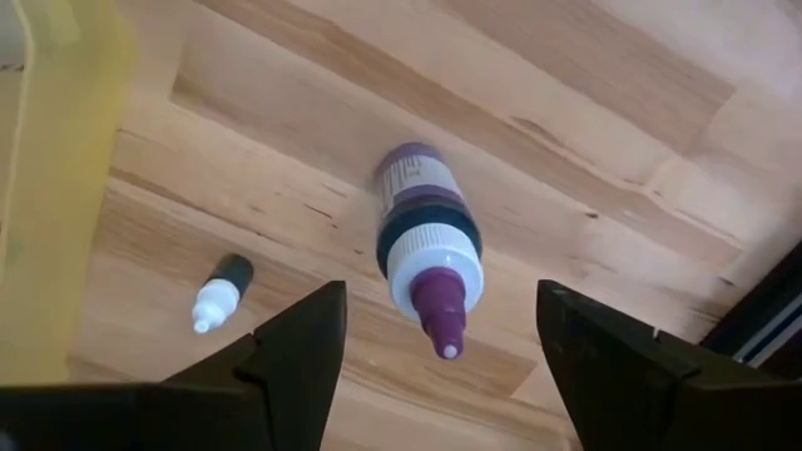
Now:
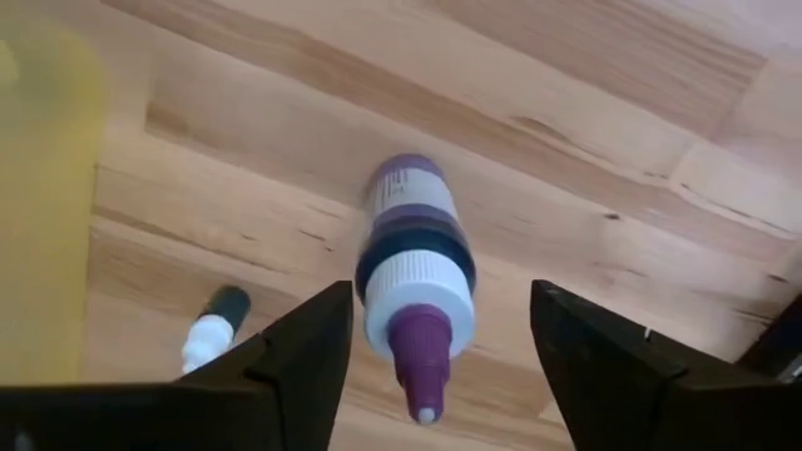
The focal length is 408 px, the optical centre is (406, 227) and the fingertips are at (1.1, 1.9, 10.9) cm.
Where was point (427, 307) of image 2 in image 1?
[447, 269]
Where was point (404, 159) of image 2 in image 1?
[414, 147]
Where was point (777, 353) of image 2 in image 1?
[723, 348]
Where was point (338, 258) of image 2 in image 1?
[343, 236]
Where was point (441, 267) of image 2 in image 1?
[458, 238]
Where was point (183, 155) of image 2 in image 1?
[205, 126]
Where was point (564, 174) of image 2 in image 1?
[553, 173]
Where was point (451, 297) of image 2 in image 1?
[467, 262]
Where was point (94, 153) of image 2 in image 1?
[117, 116]
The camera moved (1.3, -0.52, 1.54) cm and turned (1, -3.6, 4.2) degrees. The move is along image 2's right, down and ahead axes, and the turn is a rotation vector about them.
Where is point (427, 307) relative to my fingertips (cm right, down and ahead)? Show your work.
Same point in image 1: (447, 269)
Lens distortion: small
Corrected for the turn = (447, 269) rotated by (-1, 3.6, -4.2) degrees = (476, 273)
Parallax in x = 476 − 427 = 49 px
Pixels from centre = 476 − 406 = 70 px
Depth = (focal length × move right − pixels from centre × move ahead) / parallax = (408 × 1.3 − 70 × 1.54) / 49 = (530.4 − 107.8) / 49 = 422.6 / 49 = 8.6 cm
Right of the camera = (x − centre x) × depth / focal length = (427 − 406) × 8.6 / 408 = 0.4 cm
Down from the camera = (y − centre y) × depth / focal length = (307 − 227) × 8.6 / 408 = 1.7 cm
Offset = (right, down, depth) − fingertips = (0.4, 1.7, 8.6) − (1.1, 1.9, 10.9) = (-0.7, -0.2, -2.3) cm
Is that point where the fingertips would close? yes
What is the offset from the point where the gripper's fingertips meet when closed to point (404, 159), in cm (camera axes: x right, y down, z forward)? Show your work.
Same point in image 1: (414, 147)
Lens distortion: small
Corrected for the turn = (414, 147) rotated by (-1, 3.6, -4.2) degrees = (434, 153)
Parallax in x = 434 − 404 = 30 px
Pixels from centre = 434 − 406 = 28 px
Depth = (focal length × move right − pixels from centre × move ahead) / parallax = (408 × 1.3 − 28 × 1.54) / 30 = (530.4 − 43.12) / 30 = 487.28 / 30 = 16.2 cm
Right of the camera = (x − centre x) × depth / focal length = (404 − 406) × 16.2 / 408 = -0.1 cm
Down from the camera = (y − centre y) × depth / focal length = (159 − 227) × 16.2 / 408 = -2.7 cm
Offset = (right, down, depth) − fingertips = (-0.1, -2.7, 16.2) − (1.1, 1.9, 10.9) = (-1.2, -4.6, 5.3) cm
Is that point where the fingertips would close? no
